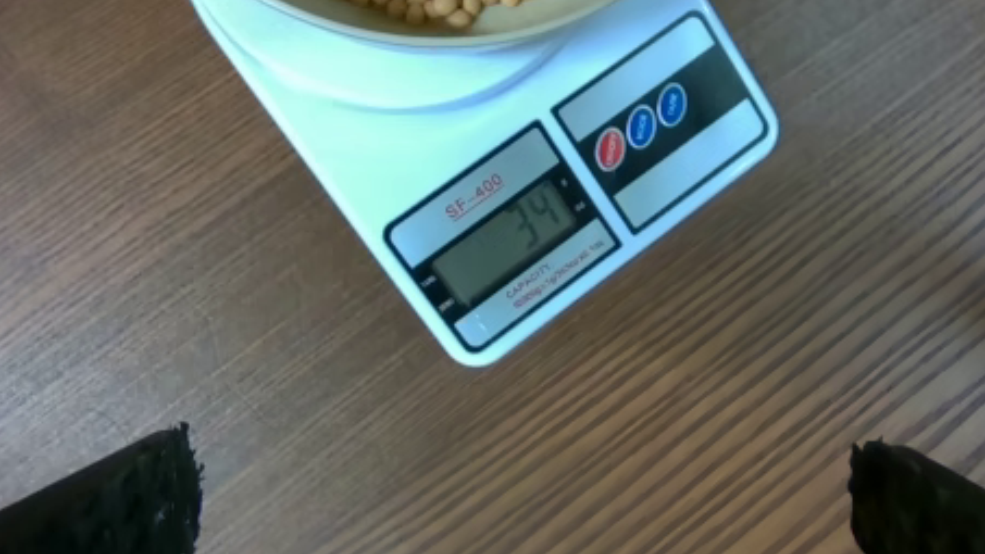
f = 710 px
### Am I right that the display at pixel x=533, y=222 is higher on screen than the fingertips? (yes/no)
Yes.

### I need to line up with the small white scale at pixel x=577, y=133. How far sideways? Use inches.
Around 0.5 in to the right.

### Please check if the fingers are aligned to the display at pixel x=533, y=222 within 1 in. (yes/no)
No

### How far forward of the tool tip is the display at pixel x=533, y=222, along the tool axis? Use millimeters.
About 155 mm.

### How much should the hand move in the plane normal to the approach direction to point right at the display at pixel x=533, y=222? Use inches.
It's 0.1 in to the left and 1.5 in down.

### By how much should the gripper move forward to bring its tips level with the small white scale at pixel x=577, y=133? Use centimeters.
Looks like 17.0 cm.

